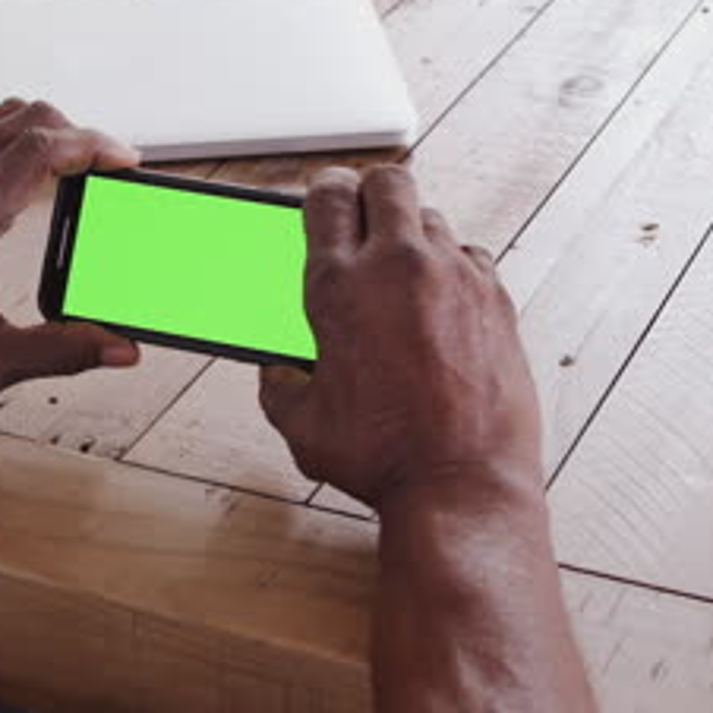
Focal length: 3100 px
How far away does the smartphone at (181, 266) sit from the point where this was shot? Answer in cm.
Roughly 135.0 centimeters

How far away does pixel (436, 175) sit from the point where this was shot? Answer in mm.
Roughly 1521 millimeters

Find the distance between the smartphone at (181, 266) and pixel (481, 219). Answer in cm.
Roughly 19.8 centimeters

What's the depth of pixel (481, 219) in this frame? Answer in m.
Roughly 1.482 meters

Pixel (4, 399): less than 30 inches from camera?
No

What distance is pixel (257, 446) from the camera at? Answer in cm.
Roughly 134.8 centimeters

